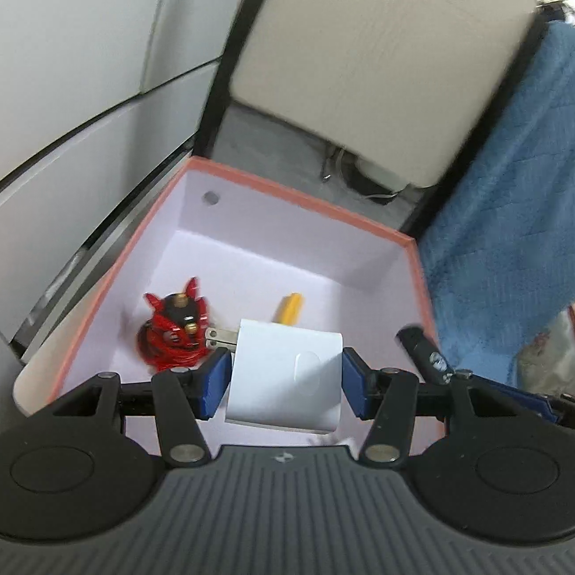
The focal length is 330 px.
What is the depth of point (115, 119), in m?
0.396
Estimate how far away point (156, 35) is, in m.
0.354
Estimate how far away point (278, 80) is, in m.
0.356
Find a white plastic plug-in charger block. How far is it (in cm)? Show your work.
Position in the image: (285, 381)
Endpoints: (280, 430), (296, 327)
Span in the image = sqrt((296 - 280)**2 + (430 - 327)**2) = 104 px
True span ~ 4.5 cm
Depth = focal length * true span / span in the image = 330 * 4.5 / 104 = 14.3 cm
